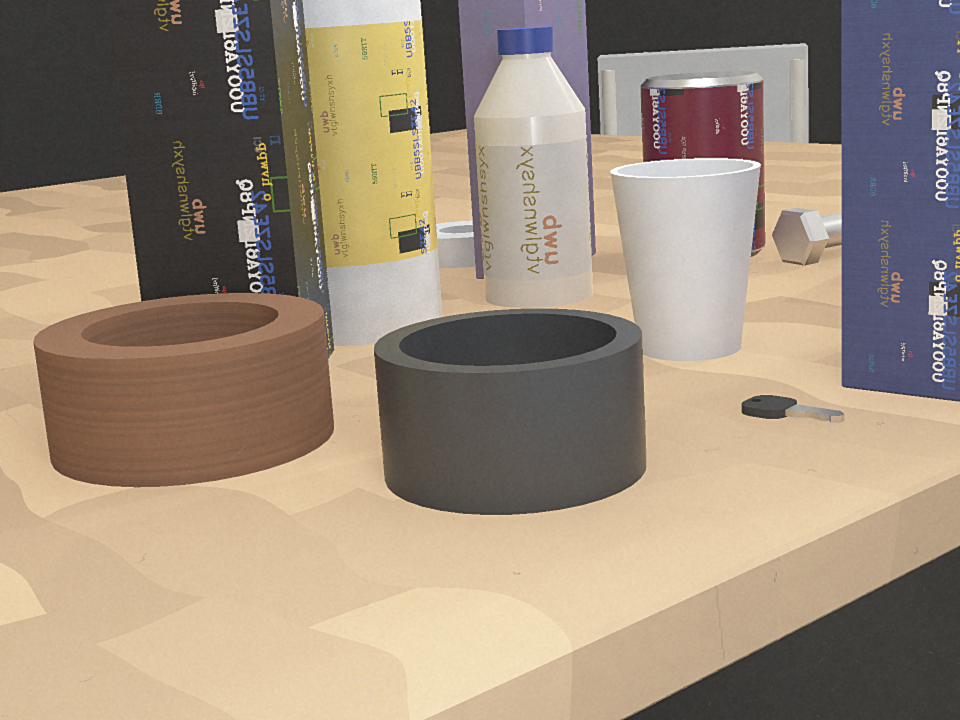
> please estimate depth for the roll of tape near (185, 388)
Approx. 50 cm
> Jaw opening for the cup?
Approx. 6 cm
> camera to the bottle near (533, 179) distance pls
Approx. 74 cm
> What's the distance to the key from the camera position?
Approx. 54 cm
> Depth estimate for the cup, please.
Approx. 61 cm
